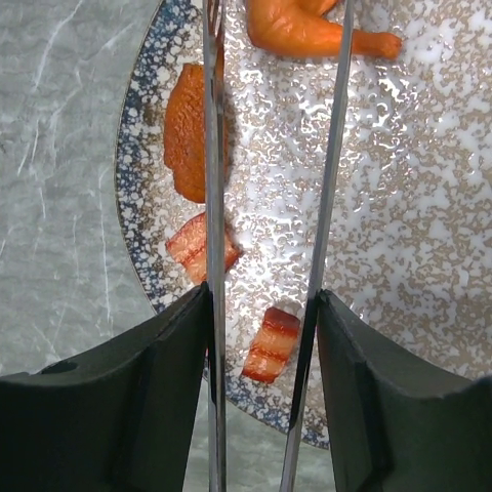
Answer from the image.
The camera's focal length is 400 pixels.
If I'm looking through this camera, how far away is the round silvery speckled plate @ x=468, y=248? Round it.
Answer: Approximately 18 cm
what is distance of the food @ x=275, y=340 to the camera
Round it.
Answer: Approximately 20 cm
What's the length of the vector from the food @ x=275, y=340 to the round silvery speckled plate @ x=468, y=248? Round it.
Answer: Approximately 10 cm
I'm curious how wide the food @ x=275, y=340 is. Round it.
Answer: Approximately 2 cm
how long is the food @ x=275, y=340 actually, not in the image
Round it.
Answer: Approximately 4 cm
